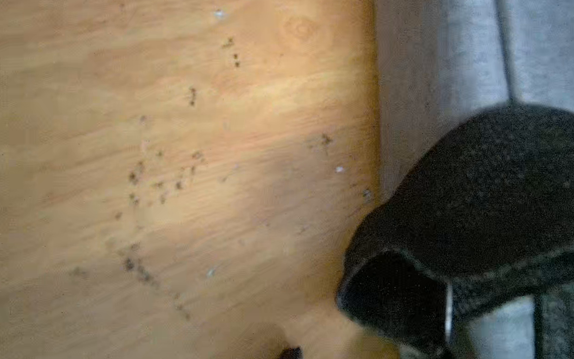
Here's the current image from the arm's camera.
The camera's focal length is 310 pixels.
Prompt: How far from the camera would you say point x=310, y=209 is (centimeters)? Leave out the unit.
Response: 11.0

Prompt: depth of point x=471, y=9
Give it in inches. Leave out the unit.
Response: 2.9

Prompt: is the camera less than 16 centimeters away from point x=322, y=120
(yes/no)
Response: Yes

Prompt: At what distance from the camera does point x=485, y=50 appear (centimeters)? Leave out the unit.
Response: 7.0

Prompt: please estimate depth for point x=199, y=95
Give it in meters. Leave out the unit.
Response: 0.117

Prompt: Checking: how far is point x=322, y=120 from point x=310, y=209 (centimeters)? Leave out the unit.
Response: 3.3

